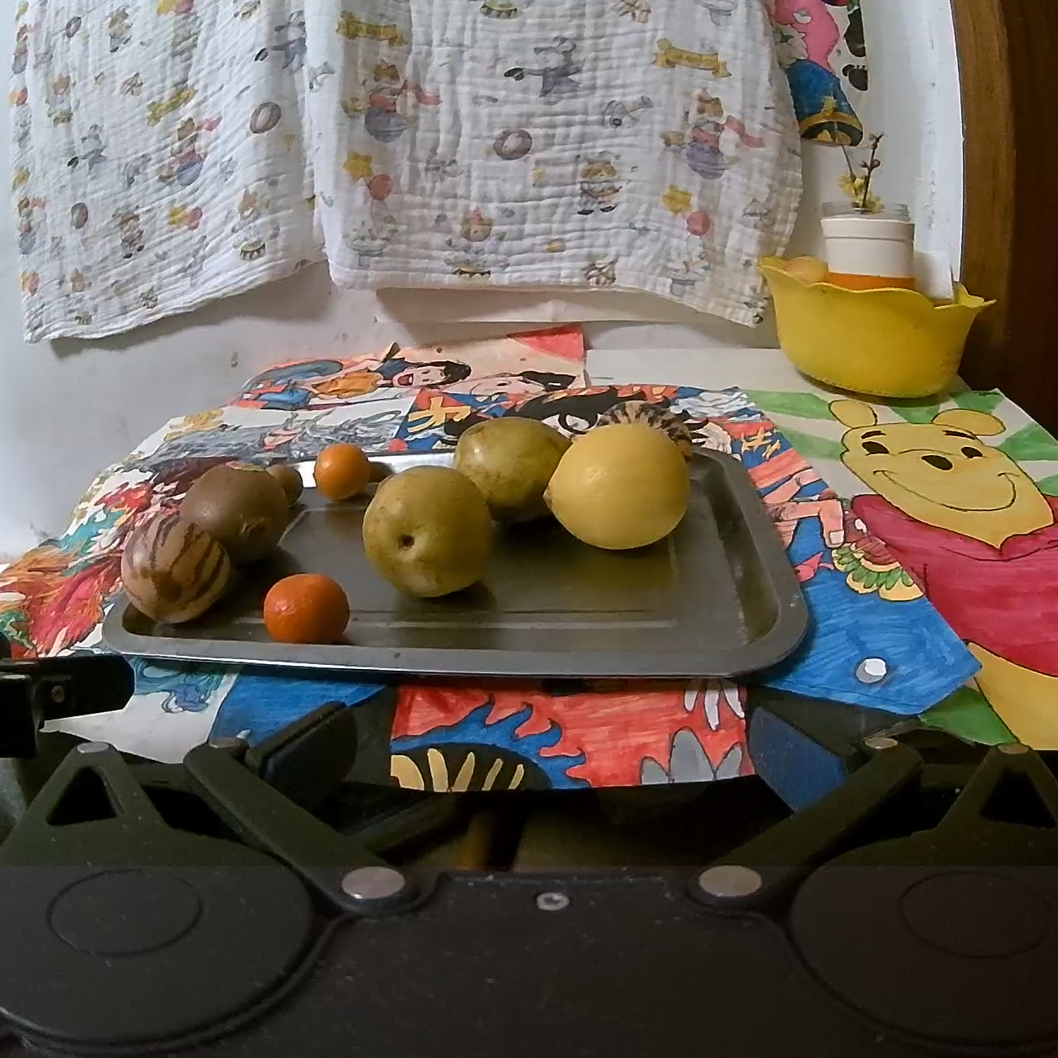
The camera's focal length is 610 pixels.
**Is the lemon at (x=618, y=487)'s width bigger than 0.03 metres? (yes/no)**
yes

**Please tell me whether the yellow bowl at (x=868, y=338) or the grey metal tray at (x=718, y=603) is farther from the camera.**
the yellow bowl

**quick check: the striped melon-like fruit at (x=174, y=570) or the white jar at (x=868, y=241) closer to cam?**
the striped melon-like fruit

**From where this photo was taken, how far away is the lemon at (x=618, y=487)?**
0.254 metres

